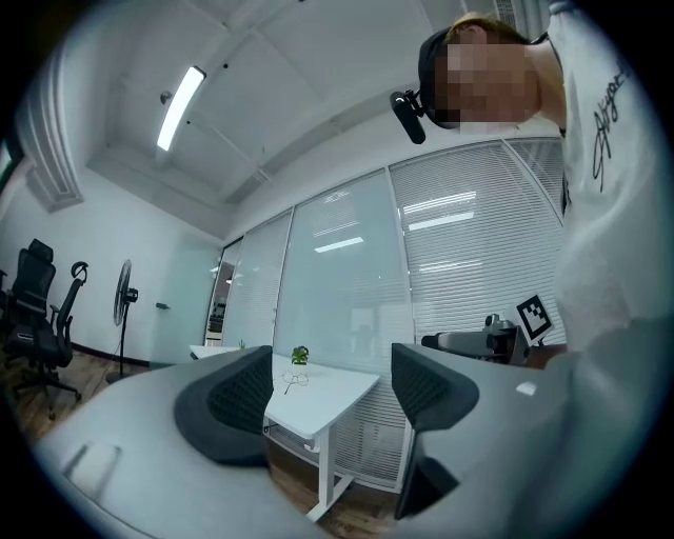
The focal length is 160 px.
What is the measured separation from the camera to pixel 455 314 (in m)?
0.703

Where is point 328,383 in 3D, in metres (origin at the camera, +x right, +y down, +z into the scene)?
(-0.045, 0.540, 0.644)

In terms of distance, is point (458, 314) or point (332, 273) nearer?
point (458, 314)

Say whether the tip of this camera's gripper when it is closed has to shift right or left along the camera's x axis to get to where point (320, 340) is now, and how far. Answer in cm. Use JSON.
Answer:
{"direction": "left", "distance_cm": 12.7}

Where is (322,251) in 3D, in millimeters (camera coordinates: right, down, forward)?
(-125, -143, 1318)

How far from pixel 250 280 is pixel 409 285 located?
1746mm

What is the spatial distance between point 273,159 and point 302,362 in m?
3.000

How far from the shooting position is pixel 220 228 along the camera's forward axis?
2.807m

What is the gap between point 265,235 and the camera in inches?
77.14

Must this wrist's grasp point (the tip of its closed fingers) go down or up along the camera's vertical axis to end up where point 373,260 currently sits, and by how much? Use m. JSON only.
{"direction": "up", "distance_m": 0.105}

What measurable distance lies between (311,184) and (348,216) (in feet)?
2.741

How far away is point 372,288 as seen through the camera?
987 mm

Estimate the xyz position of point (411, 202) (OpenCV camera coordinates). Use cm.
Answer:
(53.9, -48.2, 105.7)

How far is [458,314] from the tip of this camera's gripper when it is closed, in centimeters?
87.3

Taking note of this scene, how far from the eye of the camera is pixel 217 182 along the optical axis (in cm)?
255.1

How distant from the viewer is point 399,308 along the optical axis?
0.861 metres

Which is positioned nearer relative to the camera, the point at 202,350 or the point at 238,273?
the point at 202,350

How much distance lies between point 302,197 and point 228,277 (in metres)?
2.231

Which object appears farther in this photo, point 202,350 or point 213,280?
point 213,280

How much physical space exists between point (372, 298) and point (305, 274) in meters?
0.619

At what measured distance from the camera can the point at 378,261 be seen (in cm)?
102.9

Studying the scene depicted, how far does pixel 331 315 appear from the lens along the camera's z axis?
107.3 cm

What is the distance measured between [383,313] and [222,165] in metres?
3.450

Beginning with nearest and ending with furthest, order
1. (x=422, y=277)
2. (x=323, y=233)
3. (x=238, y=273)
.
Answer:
(x=422, y=277), (x=323, y=233), (x=238, y=273)

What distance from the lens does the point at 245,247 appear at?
217.0 cm

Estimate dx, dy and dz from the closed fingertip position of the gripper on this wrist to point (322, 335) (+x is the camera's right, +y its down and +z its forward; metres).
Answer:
(-0.112, 0.415, 0.944)

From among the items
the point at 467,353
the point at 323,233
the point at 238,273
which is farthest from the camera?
the point at 238,273
